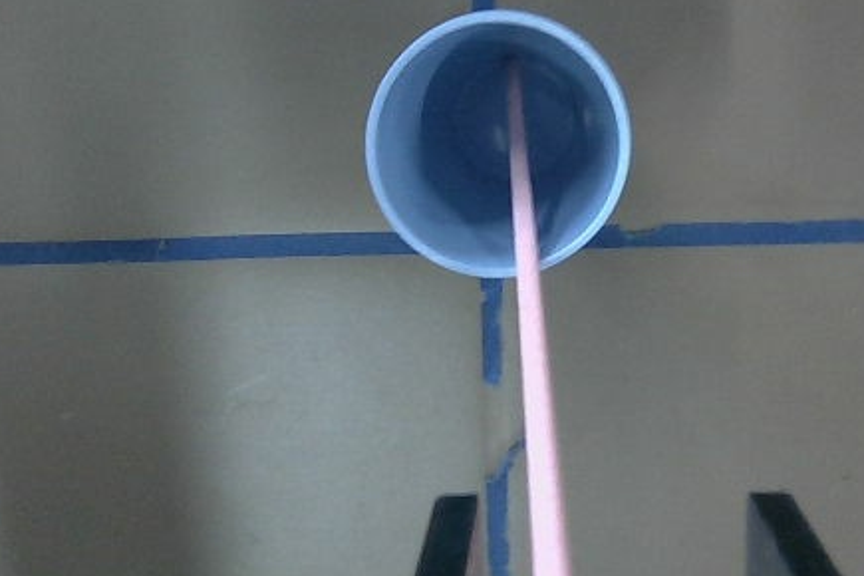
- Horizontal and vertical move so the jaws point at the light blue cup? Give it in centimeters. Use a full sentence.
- Relative to where the gripper currently aims, the light blue cup lies 5 cm left and 6 cm up.
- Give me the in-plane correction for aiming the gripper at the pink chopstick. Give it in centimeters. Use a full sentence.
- The end effector points straight at the pink chopstick after shifting 1 cm left and 2 cm down.
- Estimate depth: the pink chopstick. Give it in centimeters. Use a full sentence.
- Along the camera's viewing axis, the pink chopstick is 20 cm out.
